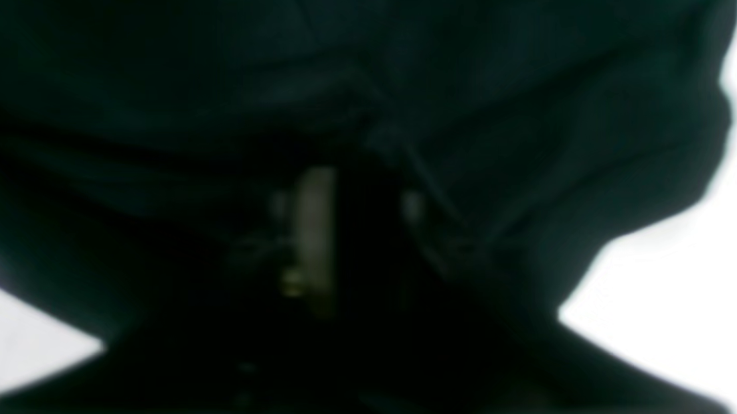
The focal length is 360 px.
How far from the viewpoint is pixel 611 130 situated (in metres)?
0.133

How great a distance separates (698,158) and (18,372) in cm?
30.0

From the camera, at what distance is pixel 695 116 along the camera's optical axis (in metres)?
0.131

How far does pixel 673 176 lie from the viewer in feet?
0.439

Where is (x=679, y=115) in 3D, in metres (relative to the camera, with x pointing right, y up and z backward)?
(0.110, 0.033, -0.131)

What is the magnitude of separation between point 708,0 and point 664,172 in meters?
0.060

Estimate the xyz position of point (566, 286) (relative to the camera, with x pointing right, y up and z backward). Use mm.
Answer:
(74, -30, -138)

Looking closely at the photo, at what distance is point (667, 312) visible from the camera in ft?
0.498

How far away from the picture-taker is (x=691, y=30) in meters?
0.127

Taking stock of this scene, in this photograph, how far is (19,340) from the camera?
0.161 metres

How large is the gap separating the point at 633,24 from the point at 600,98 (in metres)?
0.026

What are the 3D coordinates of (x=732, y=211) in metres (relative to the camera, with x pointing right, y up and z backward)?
(0.145, -0.002, -0.147)

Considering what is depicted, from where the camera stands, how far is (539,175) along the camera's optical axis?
0.134 metres

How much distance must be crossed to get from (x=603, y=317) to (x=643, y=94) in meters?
0.087

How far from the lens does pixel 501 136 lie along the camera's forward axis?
0.133 meters

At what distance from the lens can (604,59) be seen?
0.425ft

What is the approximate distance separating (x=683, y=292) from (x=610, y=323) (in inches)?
1.27

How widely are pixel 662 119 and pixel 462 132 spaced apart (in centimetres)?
7.1
